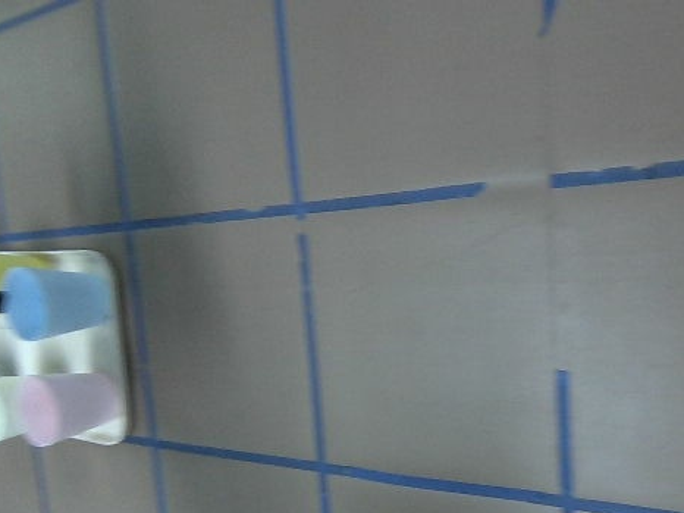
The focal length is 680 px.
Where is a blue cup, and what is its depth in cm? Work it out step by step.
Position in the image: (52, 302)
Edge pixels: (57, 271), (57, 334)
Apparent span = 334 − 271 = 63 px
Physical span ≈ 6.6 cm
Depth = focal length × physical span / apparent span = 680 × 6.6 / 63 = 71.2 cm
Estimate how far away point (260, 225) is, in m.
0.634
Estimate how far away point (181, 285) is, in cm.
70.0
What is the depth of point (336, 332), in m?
0.608
